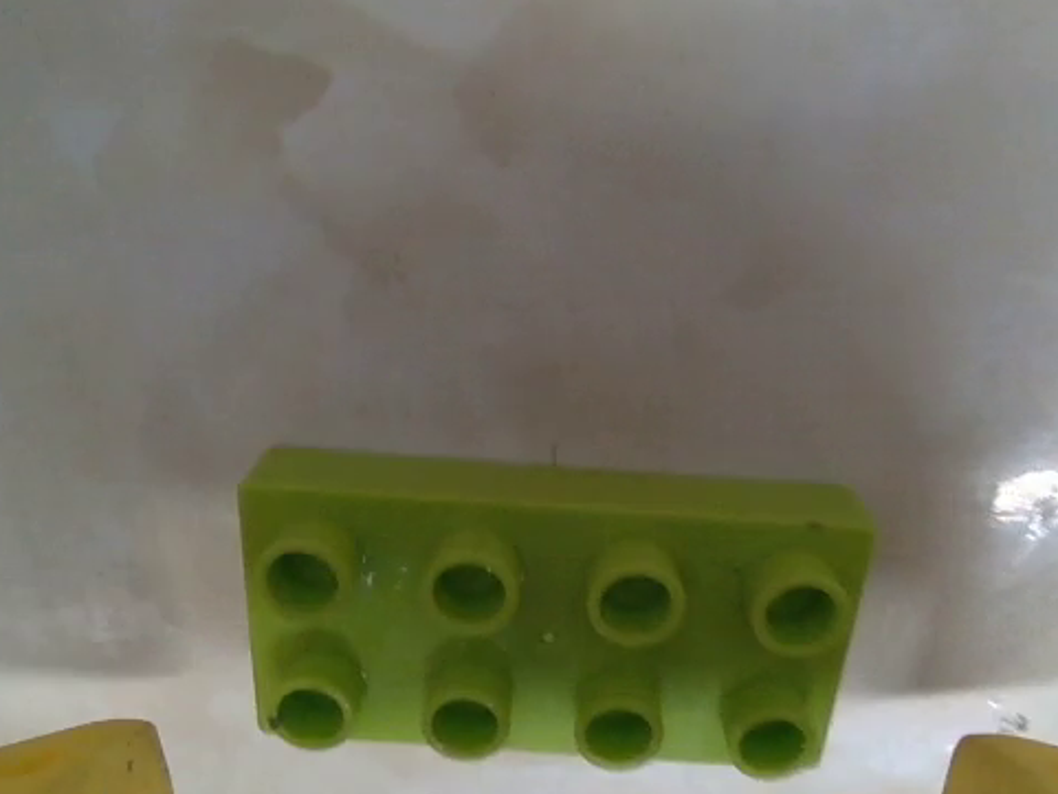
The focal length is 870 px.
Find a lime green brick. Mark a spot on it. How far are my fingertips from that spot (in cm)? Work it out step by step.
Where the fingertips would meet: pixel (558, 771), depth ≈ 9.4 cm
Lime green brick: pixel (465, 608), depth ≈ 8.7 cm
Forward = object depth - fingertip depth = 8.7 - 9.4 = -0.7 cm
Right of the fingertips ≈ -0.9 cm
Down from the fingertips ≈ -1.9 cm
Total distance = √(forward² + right² + down²) = √((-0.7)² + (-0.9)² + (-1.9)²) = 2.2 cm
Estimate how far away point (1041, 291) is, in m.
0.086
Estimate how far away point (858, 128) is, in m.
0.080
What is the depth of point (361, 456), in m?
0.093
